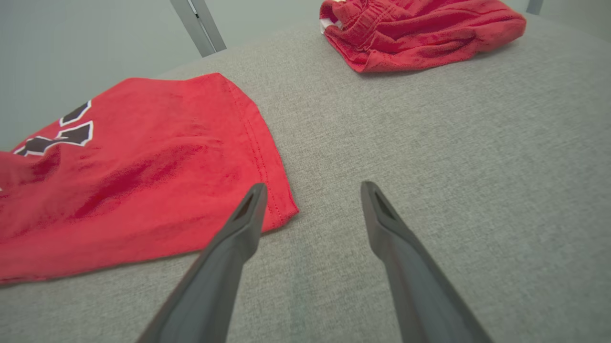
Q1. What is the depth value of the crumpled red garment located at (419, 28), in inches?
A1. roughly 7.9 inches

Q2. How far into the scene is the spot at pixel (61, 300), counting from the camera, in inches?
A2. roughly 5.7 inches

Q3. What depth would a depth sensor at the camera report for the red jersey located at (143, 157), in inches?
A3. roughly 6.3 inches

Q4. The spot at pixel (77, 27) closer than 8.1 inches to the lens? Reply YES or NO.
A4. NO

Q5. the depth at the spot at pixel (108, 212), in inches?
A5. roughly 6.1 inches

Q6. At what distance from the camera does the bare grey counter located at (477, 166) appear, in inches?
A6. roughly 5.5 inches

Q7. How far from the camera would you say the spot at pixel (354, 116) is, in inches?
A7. roughly 7.2 inches

